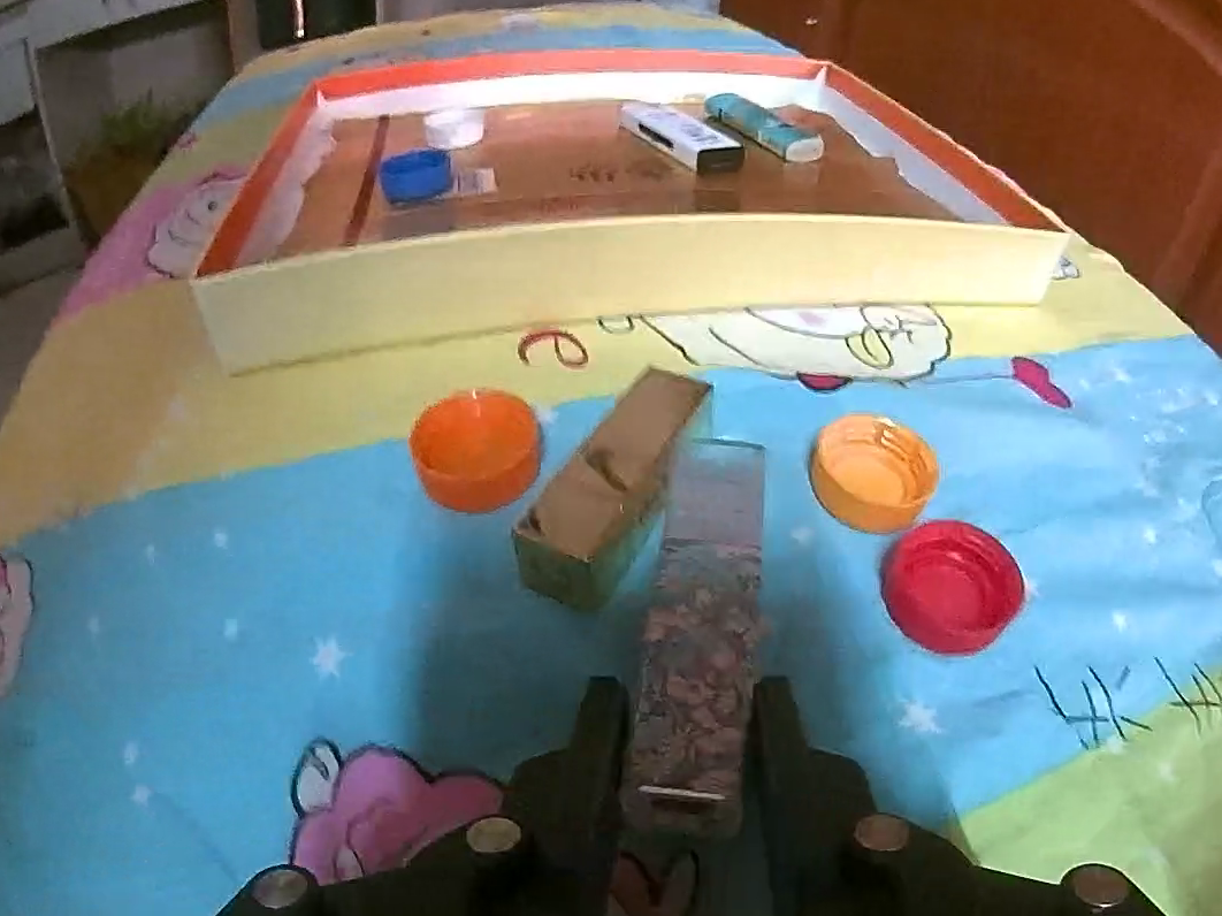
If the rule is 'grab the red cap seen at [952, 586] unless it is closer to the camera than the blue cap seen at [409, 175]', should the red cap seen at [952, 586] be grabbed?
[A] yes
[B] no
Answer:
B
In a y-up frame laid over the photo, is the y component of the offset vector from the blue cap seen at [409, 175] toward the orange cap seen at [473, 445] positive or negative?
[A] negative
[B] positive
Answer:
A
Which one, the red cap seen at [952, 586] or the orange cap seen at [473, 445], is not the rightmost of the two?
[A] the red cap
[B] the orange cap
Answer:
B
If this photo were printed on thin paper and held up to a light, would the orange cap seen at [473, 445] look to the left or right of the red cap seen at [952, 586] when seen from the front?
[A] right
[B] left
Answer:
B
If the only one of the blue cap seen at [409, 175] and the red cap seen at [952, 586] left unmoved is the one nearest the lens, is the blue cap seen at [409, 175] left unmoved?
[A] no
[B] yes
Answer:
A
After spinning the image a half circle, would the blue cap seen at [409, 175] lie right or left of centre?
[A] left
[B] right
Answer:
B
